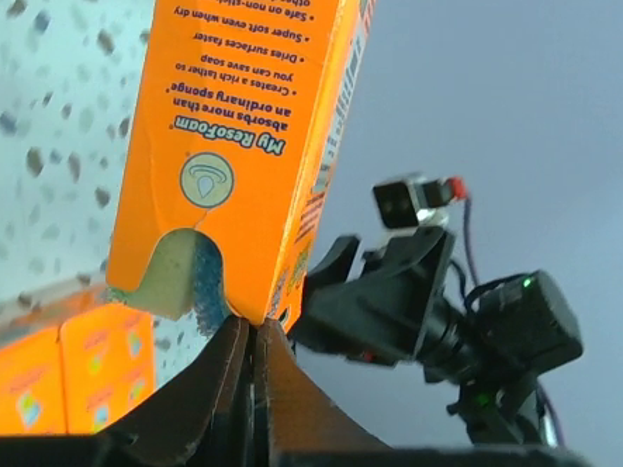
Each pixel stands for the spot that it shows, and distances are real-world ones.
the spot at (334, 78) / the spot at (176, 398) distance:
88 mm.
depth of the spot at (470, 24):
772 mm.
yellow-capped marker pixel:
Not visible.
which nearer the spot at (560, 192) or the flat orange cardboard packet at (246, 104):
The flat orange cardboard packet at (246, 104).
